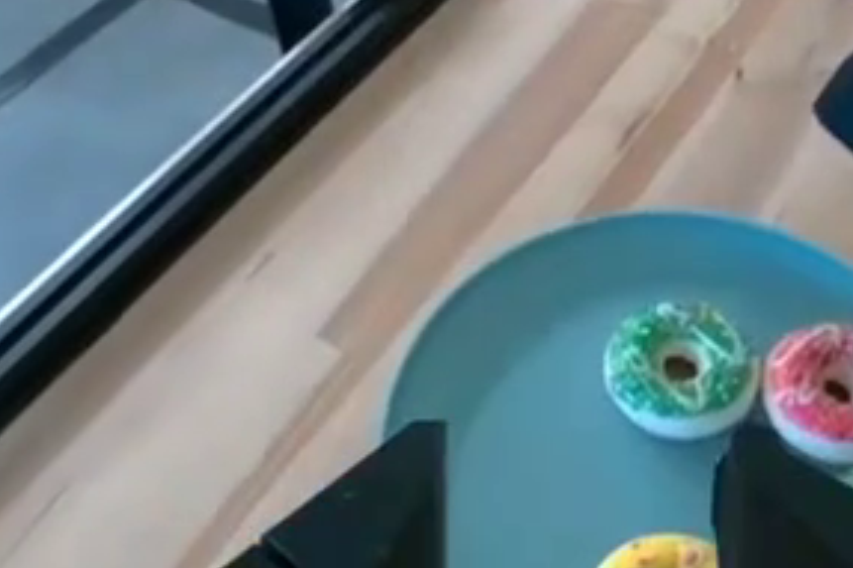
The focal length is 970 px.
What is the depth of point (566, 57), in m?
0.446
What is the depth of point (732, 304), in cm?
35.0
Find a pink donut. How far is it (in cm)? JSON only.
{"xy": [842, 388], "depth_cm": 31.9}
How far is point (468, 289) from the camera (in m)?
0.345
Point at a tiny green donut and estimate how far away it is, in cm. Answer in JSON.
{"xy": [676, 361], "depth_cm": 32.9}
